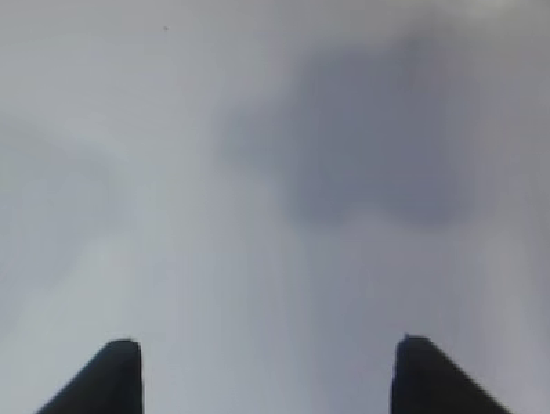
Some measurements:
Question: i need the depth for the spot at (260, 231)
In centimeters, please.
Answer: 24.9

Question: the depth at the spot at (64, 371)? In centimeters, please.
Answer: 24.1

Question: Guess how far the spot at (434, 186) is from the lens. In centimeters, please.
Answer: 25.6

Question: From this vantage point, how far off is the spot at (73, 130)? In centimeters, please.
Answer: 24.4

